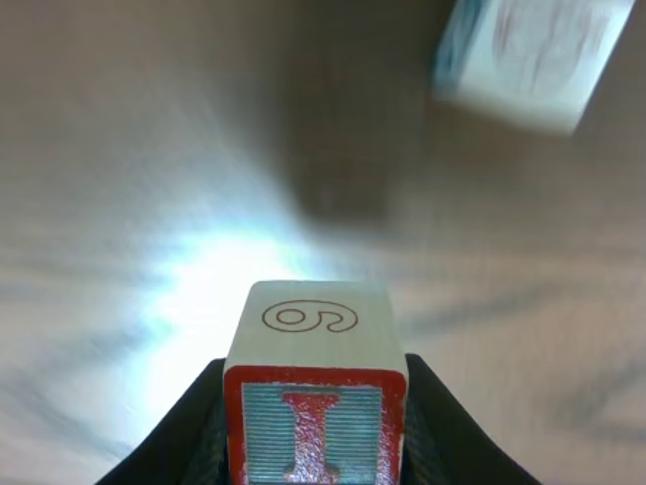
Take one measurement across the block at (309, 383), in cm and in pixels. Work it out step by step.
Physical size ≈ 2.9 cm
Opposite edges: (224, 383), (406, 383)
Size in pixels = 406 − 224 = 182 px
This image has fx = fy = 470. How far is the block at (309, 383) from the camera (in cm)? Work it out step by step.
Depth = focal length × physical size ÷ size in pixels = 470 × 2.9 ÷ 182 = 7.5 cm
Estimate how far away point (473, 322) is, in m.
0.15
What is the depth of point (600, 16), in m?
0.10
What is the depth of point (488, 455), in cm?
6.2
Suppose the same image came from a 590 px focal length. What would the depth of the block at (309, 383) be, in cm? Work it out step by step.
Depth = focal length × physical size ÷ size in pixels = 590 × 2.9 ÷ 182 = 9.4 cm
